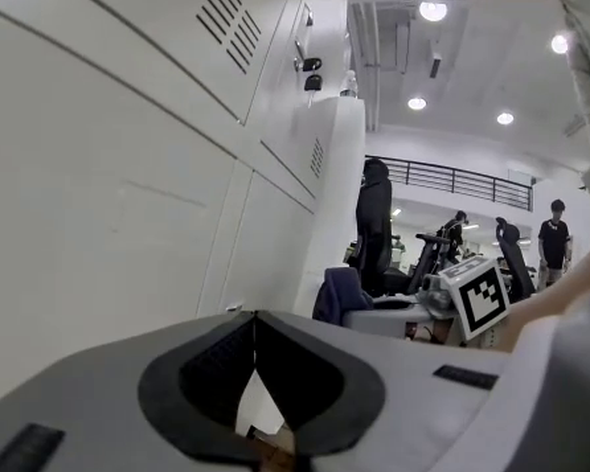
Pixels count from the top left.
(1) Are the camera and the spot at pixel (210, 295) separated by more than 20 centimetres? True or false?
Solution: false
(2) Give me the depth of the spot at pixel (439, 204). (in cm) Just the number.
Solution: 542.3
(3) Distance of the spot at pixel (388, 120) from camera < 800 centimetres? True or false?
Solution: true
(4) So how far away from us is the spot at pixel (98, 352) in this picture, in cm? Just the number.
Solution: 4.5
